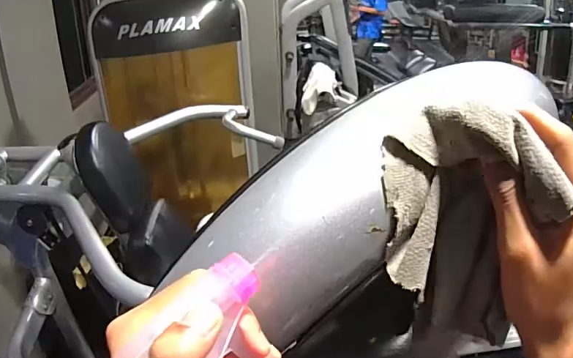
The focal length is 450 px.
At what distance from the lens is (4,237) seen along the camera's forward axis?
125.0cm

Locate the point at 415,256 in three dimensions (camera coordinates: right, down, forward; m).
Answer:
(0.072, 0.042, 0.239)

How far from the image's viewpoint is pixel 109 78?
6.060 ft

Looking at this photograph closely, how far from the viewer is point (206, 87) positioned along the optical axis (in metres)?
1.731

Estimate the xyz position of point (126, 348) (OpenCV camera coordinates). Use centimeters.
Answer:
(-6.5, 6.7, 16.5)

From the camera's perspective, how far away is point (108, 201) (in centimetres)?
112.7

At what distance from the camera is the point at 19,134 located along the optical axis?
67.56 inches

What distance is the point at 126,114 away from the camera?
1.988 meters

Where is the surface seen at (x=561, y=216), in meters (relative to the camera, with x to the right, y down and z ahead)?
(0.142, 0.016, 0.200)

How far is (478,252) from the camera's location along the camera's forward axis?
0.804ft

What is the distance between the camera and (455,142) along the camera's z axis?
0.233m

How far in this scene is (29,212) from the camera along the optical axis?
1108mm
